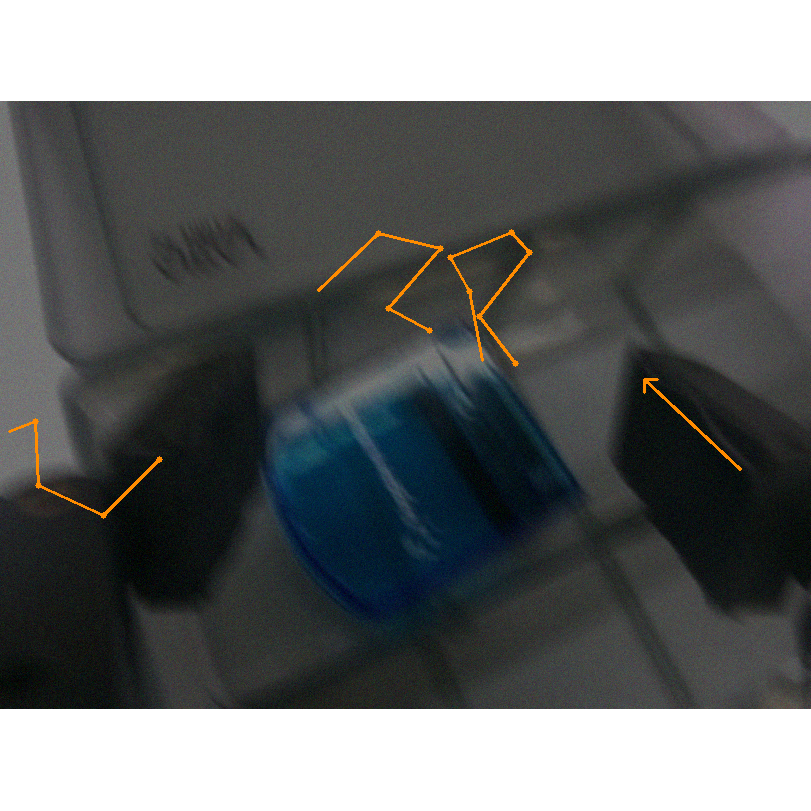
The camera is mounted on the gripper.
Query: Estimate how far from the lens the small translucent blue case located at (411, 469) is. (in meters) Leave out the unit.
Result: 0.116
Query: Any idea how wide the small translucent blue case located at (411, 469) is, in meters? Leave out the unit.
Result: 0.058
